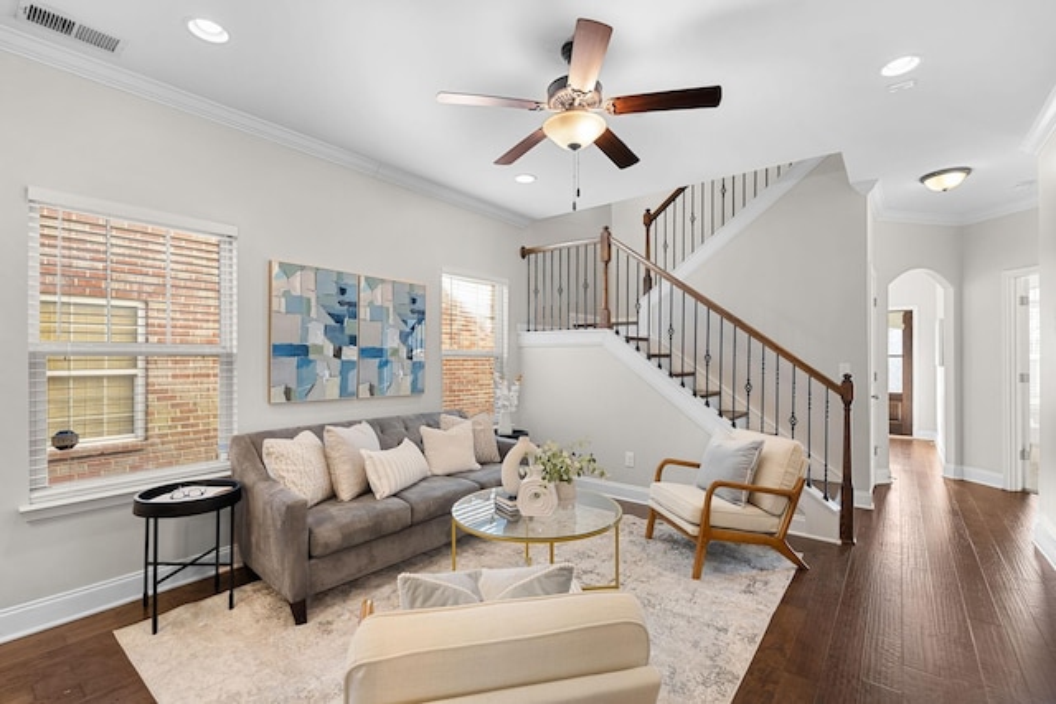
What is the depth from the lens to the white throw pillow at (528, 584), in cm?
131.7
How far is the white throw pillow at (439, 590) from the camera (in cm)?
123.8
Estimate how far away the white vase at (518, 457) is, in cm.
308.8
